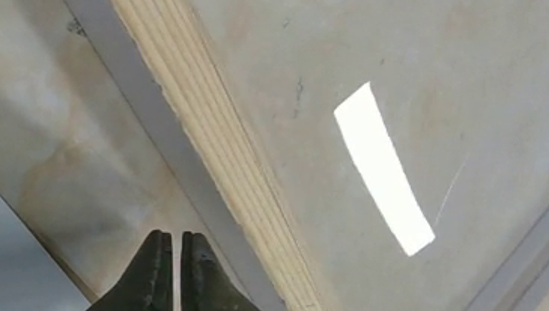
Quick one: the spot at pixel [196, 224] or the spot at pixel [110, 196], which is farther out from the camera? spot at pixel [196, 224]
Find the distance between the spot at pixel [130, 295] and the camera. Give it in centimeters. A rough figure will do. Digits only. 10
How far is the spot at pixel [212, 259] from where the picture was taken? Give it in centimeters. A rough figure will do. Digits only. 12
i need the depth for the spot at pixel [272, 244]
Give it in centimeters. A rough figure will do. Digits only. 16
